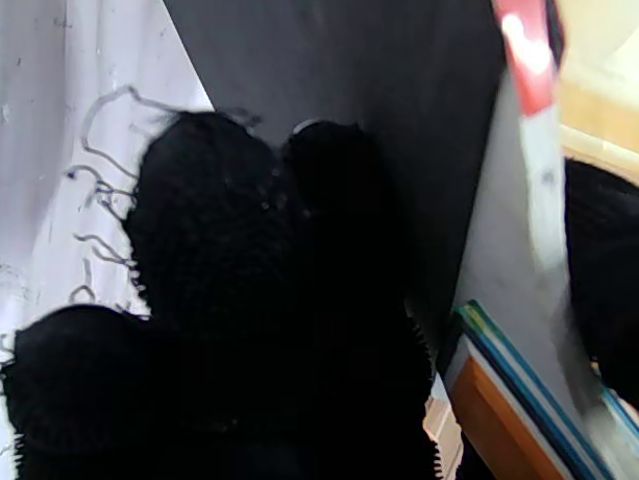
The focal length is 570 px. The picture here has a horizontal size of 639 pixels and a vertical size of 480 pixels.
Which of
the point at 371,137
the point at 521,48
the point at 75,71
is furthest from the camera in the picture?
the point at 75,71

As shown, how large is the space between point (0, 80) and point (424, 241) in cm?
16.4

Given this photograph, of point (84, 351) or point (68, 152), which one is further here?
point (68, 152)

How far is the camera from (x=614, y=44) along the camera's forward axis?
0.522m

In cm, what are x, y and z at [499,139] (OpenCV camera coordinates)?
(2.2, -1.2, 6.9)

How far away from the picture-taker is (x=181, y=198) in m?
0.075

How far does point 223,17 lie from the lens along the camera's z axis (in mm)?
148

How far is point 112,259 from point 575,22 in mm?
474

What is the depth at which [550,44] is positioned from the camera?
0.207 feet

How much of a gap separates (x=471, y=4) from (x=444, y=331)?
0.171 feet

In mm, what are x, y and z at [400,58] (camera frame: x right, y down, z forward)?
(12, -25, 81)

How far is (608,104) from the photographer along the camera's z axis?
1.675 feet

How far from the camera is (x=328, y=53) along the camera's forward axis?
0.101 metres

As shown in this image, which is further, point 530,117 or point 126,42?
point 126,42

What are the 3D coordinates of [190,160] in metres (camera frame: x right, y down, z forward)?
(-0.016, -0.010, 0.077)

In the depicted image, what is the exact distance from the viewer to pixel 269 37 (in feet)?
0.408

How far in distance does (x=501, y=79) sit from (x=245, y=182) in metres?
0.034

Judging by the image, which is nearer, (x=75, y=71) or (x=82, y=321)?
(x=82, y=321)

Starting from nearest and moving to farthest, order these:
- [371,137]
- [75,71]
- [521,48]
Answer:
1. [521,48]
2. [371,137]
3. [75,71]

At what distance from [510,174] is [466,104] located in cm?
1.0

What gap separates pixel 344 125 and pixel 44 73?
15.1 centimetres

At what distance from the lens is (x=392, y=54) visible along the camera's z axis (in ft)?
0.273

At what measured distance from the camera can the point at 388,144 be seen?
9.4 cm
